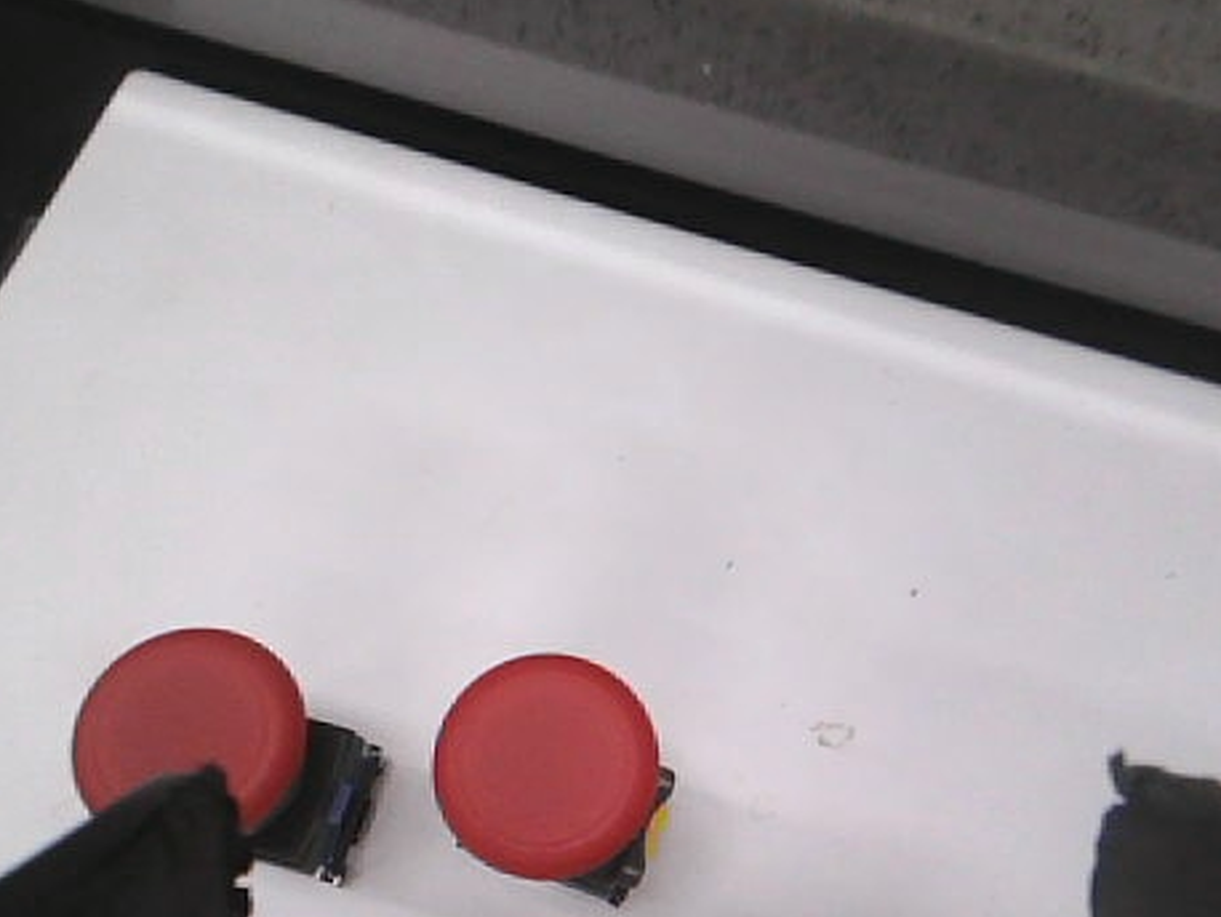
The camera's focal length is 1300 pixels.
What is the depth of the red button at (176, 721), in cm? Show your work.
Real size ≈ 3.7 cm
Opposite edges: (81, 710), (304, 737)
Size in pixels = √((304 - 81)² + (737 - 710)²) = 225 px
Depth = focal length × real size / size in pixels = 1300 × 3.7 / 225 = 21.4 cm
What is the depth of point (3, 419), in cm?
31.9
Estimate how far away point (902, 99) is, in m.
0.268
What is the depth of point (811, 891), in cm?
28.3
